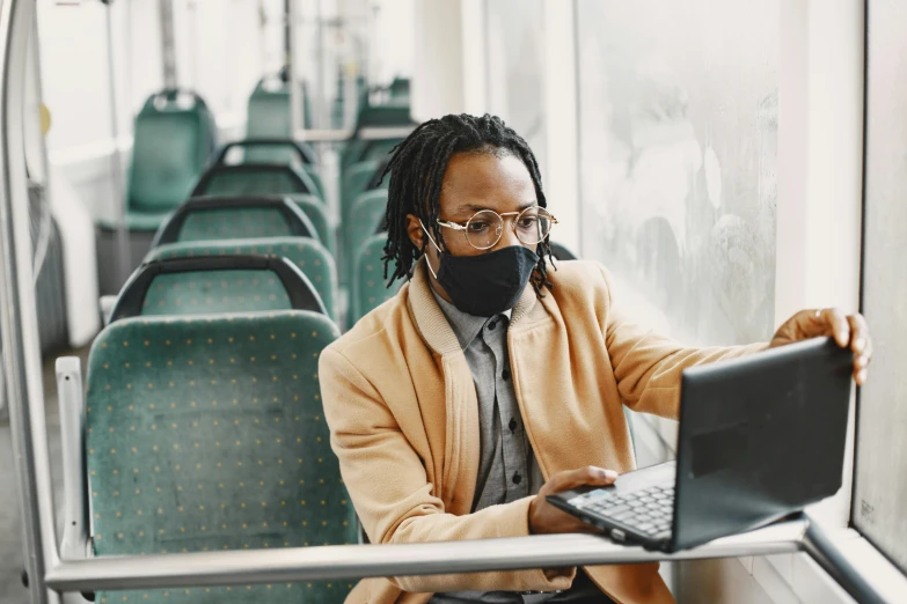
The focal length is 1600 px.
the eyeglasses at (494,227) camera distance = 7.0 ft
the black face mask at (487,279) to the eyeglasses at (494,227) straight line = 0.2 ft
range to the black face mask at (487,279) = 7.0 ft
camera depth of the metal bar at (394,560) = 5.6 ft
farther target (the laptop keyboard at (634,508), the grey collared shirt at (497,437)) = The grey collared shirt
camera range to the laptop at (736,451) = 5.3 ft
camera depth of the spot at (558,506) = 5.8 ft
